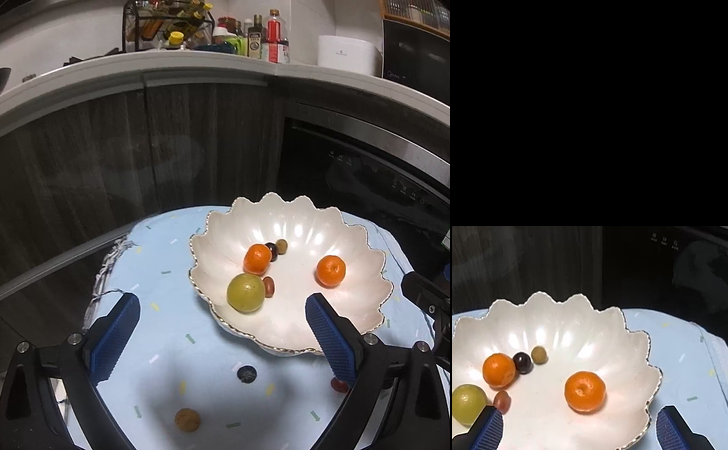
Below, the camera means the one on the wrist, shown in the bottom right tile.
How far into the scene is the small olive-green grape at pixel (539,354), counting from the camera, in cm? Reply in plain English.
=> The small olive-green grape at pixel (539,354) is at a depth of 34.5 cm.
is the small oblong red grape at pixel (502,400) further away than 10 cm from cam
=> Yes.
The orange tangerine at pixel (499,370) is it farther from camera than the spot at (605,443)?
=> Yes.
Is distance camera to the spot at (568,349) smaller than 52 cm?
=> Yes.
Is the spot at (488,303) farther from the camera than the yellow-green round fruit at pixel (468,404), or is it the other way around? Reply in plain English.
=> Measured from the camera, the farther of the spot at (488,303) and the yellow-green round fruit at pixel (468,404) is the spot at (488,303).
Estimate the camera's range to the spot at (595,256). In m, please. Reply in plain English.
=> The camera sees the spot at (595,256) at a depth of 0.684 m.
